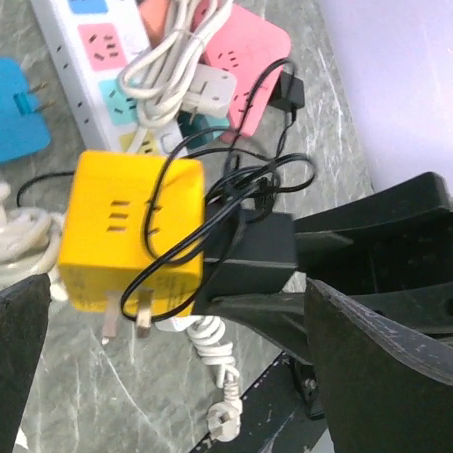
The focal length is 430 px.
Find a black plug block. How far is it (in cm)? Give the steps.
Pixel: (287, 99)
Endpoints: (284, 110), (297, 77)
Size in the image = sqrt((297 - 284)^2 + (110 - 77)^2) = 35 px
Actual size ≈ 4.0 cm
Distance = focal length * actual size / size in the image = 430 * 4.0 / 35 = 49.1 cm
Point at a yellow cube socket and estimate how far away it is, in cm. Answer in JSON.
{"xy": [105, 257], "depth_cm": 17.2}
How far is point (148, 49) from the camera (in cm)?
35.3
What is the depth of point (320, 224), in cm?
23.0
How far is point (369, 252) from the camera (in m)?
0.239
